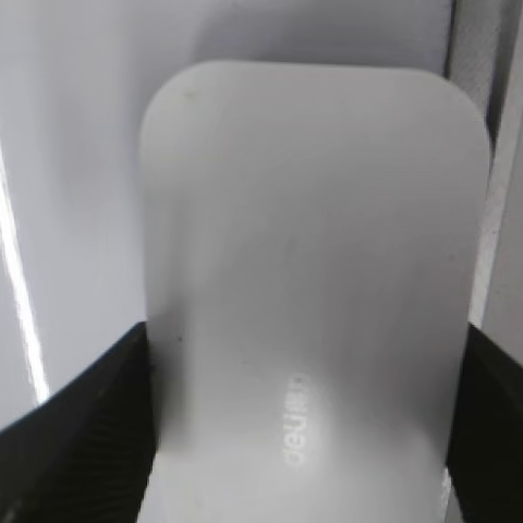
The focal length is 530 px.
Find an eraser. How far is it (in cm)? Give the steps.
Pixel: (312, 196)
Edges: (147, 292), (470, 292)
Size in pixels = 470 - 147 = 323 px
Physical size ≈ 6.0 cm
Distance = focal length * physical size / size in pixels = 530 * 6.0 / 323 = 9.8 cm
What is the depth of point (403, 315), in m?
0.10
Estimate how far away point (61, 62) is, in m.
0.13
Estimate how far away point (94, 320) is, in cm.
15.5
